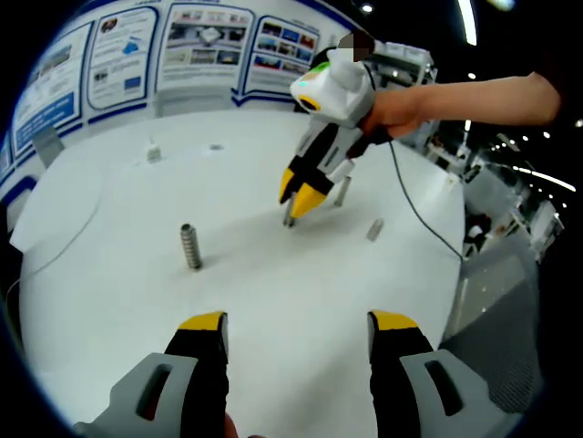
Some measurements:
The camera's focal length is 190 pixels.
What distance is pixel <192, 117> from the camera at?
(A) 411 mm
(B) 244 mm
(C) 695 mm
C
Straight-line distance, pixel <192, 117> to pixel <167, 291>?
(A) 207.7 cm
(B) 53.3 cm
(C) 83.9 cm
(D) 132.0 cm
C
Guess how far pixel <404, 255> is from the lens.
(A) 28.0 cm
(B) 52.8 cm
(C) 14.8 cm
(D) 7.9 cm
A
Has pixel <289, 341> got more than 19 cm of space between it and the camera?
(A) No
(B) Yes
A
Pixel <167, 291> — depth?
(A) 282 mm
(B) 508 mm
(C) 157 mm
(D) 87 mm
C
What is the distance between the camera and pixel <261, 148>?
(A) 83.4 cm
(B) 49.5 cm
B
